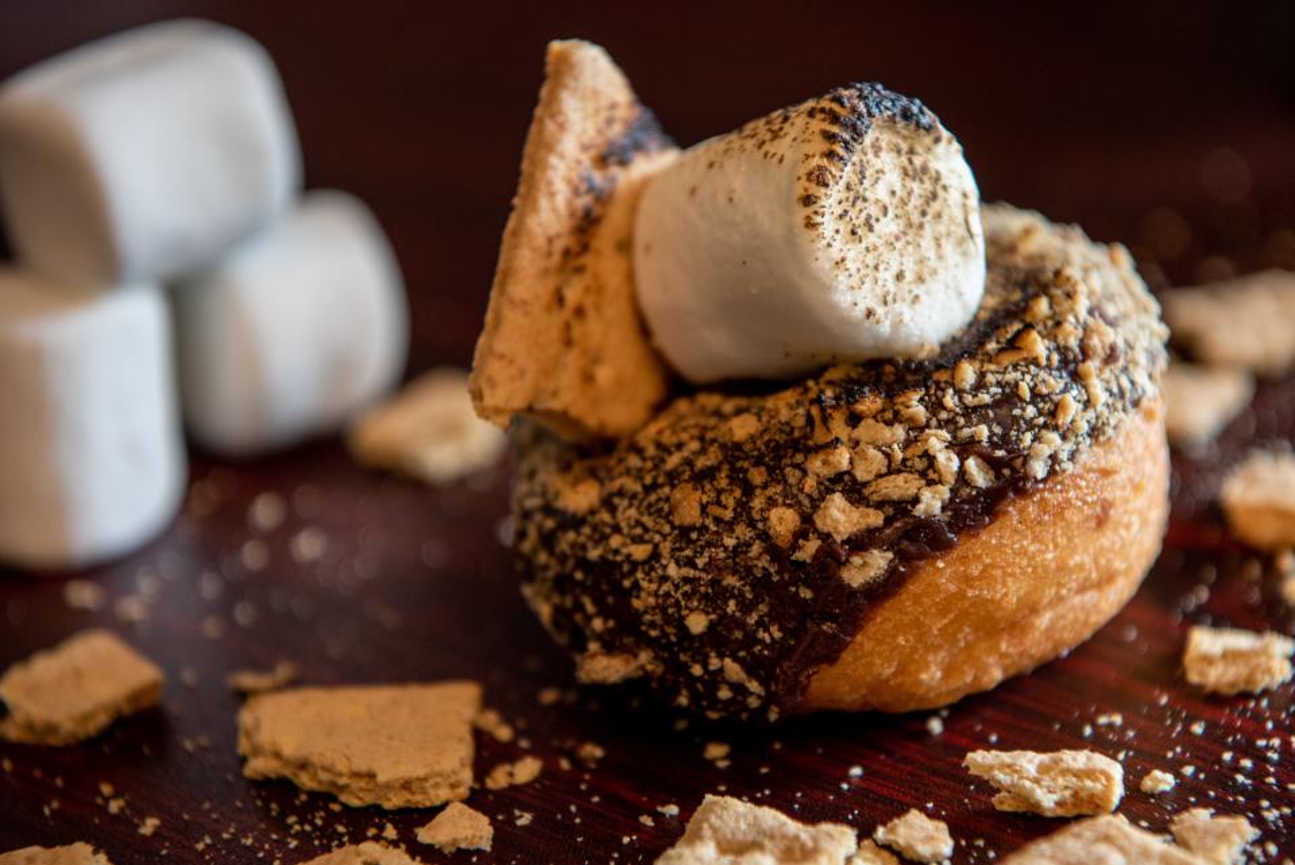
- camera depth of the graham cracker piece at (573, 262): 245 mm
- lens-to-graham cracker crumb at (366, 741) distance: 244 mm
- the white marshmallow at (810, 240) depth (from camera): 226 mm
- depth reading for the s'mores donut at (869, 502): 231 mm
